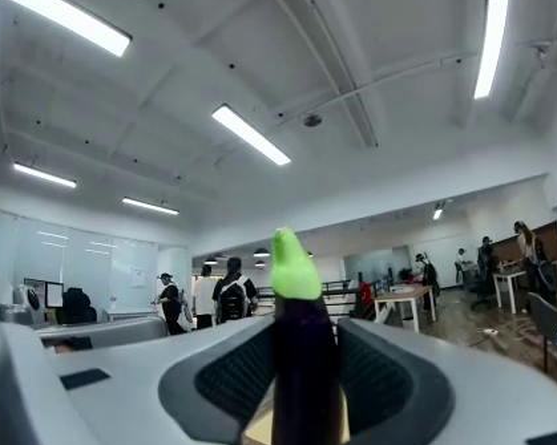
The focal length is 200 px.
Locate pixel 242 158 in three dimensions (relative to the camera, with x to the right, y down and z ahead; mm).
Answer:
(-776, -1339, 4141)

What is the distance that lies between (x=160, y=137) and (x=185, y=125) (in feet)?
2.208

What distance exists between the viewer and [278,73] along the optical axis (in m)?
2.254

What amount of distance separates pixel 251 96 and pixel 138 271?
4768mm

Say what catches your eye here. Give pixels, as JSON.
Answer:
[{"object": "bright green cap", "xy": [295, 265]}, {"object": "dark purple eggplant", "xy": [307, 389]}]

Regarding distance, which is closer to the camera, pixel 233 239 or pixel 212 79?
pixel 212 79

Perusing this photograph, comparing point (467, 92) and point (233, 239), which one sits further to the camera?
point (233, 239)

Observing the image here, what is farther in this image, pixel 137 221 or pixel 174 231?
pixel 174 231

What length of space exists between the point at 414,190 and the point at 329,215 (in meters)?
1.552

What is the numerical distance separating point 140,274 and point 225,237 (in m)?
2.389

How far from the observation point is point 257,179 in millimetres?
4852

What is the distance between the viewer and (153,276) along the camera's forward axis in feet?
15.868

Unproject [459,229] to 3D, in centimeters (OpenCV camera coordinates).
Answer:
(560.8, 24.2, 476.5)

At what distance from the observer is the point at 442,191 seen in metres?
2.482

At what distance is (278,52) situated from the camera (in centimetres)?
196.1

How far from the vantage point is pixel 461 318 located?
2.849m

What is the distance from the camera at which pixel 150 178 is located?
4.309 meters

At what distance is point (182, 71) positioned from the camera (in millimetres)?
2189
